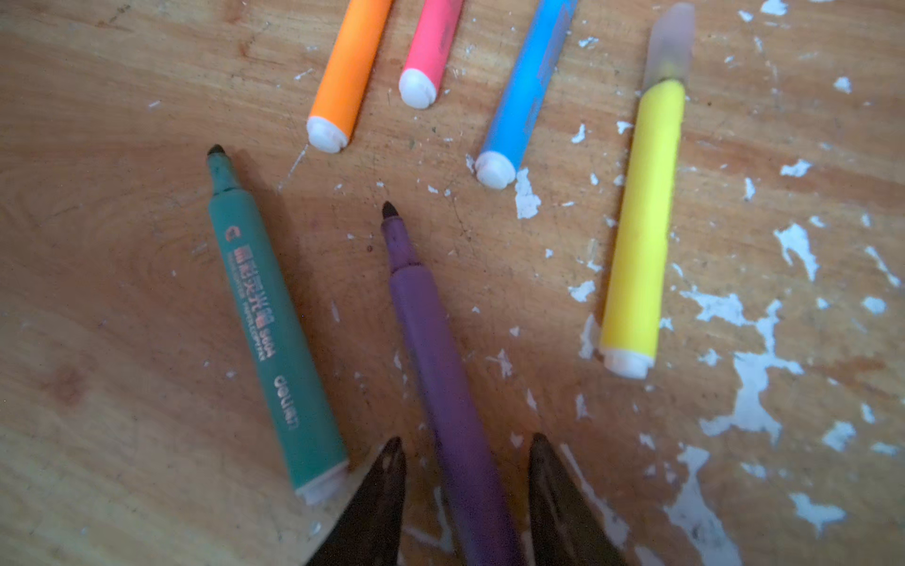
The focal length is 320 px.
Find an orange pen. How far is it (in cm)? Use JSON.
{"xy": [341, 91], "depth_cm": 12.1}
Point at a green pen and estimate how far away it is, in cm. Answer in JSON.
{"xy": [316, 454], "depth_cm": 8.9}
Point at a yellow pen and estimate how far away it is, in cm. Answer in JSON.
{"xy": [629, 331], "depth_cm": 9.6}
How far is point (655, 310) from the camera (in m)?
0.097
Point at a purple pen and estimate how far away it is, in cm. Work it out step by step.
Position in the image: (473, 486)
Edge pixels: (421, 394), (467, 380)
Size in pixels = √((467 − 421)² + (394 − 380)²) = 48 px
Physical size ≈ 1.4 cm
Depth = focal length × physical size ÷ size in pixels = 320 × 1.4 ÷ 48 = 9.3 cm
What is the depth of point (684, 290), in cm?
11.0
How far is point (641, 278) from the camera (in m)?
0.099
